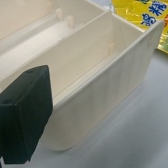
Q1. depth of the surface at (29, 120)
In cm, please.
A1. 8.2 cm.

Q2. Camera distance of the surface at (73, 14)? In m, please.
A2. 0.266 m.

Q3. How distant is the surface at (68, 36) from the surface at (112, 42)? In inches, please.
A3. 2.7 in.

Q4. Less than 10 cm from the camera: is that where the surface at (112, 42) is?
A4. Nope.

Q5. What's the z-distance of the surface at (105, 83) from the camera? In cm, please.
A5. 13.4 cm.

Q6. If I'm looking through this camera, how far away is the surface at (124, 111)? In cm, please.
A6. 19.9 cm.

